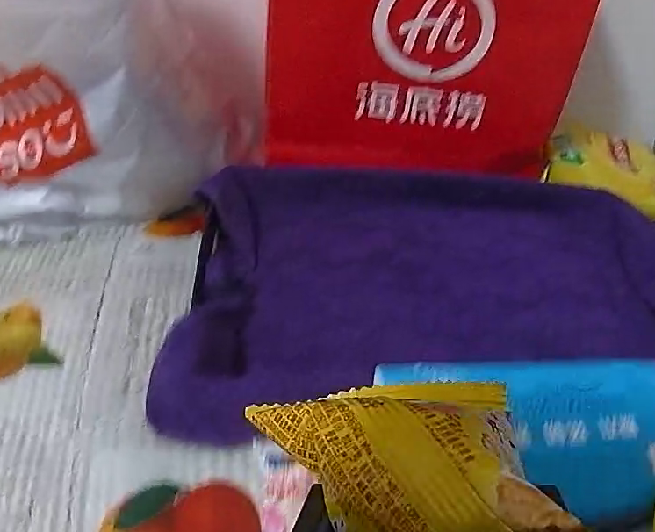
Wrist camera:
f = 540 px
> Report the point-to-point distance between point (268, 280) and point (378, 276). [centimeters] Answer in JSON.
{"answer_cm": 7.4}
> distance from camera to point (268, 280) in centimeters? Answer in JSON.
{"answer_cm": 35.7}
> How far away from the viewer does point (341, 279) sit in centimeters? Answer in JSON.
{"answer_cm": 36.0}
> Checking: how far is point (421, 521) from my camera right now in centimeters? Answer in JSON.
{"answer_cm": 8.4}
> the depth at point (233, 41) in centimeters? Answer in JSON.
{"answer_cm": 45.9}
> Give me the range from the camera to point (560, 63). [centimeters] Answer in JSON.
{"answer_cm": 35.8}
